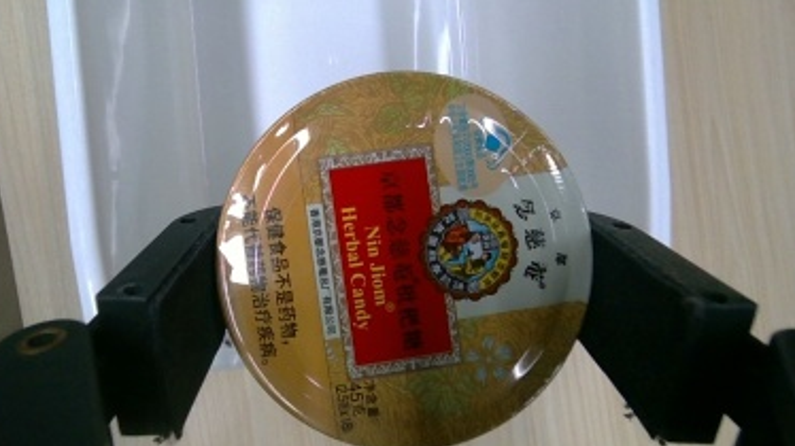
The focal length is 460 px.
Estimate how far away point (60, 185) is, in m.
0.243
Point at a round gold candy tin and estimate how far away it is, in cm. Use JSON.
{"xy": [404, 245], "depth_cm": 8.1}
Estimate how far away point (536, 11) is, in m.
0.280
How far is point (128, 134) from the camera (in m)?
0.247
